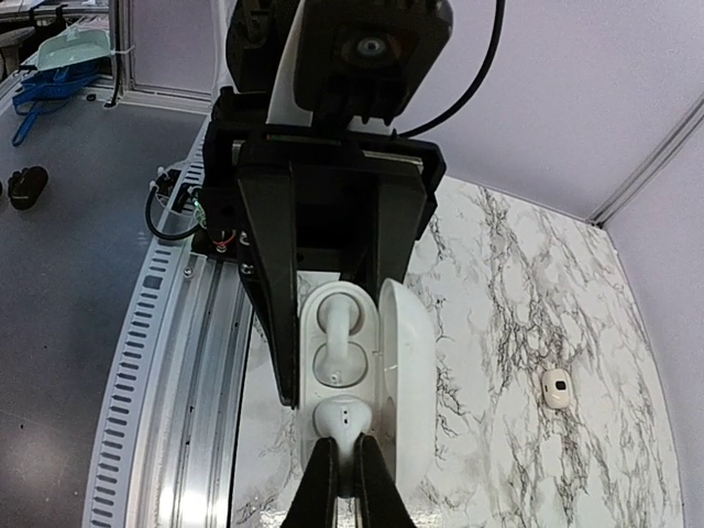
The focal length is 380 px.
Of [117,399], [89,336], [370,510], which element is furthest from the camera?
[89,336]

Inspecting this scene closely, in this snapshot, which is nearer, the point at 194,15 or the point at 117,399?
the point at 117,399

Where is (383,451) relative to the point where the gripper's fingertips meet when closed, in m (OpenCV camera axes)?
(0.010, 0.001, 0.002)

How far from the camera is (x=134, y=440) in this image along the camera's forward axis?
0.272m

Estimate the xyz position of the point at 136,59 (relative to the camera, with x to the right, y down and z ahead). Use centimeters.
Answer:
(-33.4, -32.6, 49.2)

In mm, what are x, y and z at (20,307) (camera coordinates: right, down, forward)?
(-336, 48, 293)

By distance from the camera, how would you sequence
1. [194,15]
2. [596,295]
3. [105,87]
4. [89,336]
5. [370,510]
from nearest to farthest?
1. [370,510]
2. [89,336]
3. [194,15]
4. [105,87]
5. [596,295]

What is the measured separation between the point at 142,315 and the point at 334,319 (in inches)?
11.98

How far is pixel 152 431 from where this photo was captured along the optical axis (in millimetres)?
281

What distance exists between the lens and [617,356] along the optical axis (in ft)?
1.641

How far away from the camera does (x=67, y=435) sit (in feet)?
0.825

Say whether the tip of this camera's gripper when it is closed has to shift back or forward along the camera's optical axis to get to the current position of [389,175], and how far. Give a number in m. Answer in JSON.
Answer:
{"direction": "forward", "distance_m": 0.045}

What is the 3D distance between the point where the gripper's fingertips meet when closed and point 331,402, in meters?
0.015

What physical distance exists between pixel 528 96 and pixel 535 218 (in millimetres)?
220

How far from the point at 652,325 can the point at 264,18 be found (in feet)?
2.658

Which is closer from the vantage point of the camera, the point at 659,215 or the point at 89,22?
the point at 659,215

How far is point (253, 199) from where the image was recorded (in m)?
0.124

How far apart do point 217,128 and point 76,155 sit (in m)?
0.432

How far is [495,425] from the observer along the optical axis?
0.379m

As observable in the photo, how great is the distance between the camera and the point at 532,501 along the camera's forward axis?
13.12 inches

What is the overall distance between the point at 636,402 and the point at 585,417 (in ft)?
0.492

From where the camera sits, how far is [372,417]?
10.1cm

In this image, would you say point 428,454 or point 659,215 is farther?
point 659,215

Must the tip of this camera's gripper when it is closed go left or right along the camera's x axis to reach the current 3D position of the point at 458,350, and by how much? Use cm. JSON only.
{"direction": "right", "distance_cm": 13.3}

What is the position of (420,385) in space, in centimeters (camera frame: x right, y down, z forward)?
(2.0, 3.2, 9.2)

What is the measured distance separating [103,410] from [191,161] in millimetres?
333

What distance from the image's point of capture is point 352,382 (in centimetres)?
10.4
